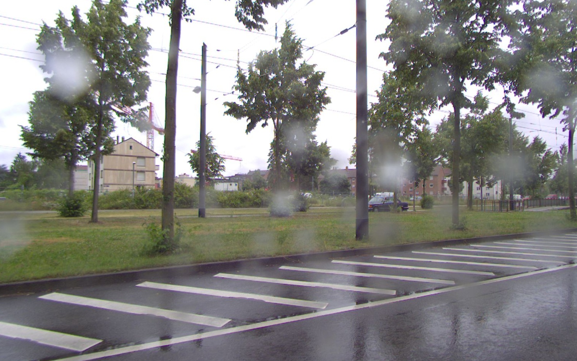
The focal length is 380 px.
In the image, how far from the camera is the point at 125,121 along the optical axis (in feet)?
58.9

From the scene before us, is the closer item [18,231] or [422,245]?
[422,245]

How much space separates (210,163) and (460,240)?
24.8 metres

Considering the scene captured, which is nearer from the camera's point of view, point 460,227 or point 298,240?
point 298,240

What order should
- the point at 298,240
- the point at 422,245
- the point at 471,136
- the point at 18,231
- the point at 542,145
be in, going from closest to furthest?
the point at 298,240 < the point at 422,245 < the point at 18,231 < the point at 471,136 < the point at 542,145

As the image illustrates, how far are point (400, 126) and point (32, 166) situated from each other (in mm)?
67350

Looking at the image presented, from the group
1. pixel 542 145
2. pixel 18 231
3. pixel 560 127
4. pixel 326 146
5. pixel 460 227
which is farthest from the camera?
pixel 542 145

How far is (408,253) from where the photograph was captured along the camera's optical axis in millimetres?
8484

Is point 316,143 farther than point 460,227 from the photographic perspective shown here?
Yes

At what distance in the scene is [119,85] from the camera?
16.7m

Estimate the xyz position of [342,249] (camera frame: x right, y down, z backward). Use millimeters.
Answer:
(1200, 1462, -8446)

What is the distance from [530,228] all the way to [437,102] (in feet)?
19.3

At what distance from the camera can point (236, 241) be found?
29.3ft

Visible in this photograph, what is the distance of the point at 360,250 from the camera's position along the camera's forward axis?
870 centimetres

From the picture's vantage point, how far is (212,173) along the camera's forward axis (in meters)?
32.8

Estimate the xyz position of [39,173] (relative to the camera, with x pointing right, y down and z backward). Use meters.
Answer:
(-44.48, -1.10, -66.96)

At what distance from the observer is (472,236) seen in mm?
11369

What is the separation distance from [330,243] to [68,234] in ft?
22.6

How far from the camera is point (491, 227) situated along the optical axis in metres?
13.2

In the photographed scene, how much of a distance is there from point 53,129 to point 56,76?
10356 mm

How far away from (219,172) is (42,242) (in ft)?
78.8

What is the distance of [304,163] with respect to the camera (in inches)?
1506

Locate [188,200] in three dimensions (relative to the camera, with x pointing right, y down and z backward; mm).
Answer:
(-10973, 2071, -41320)
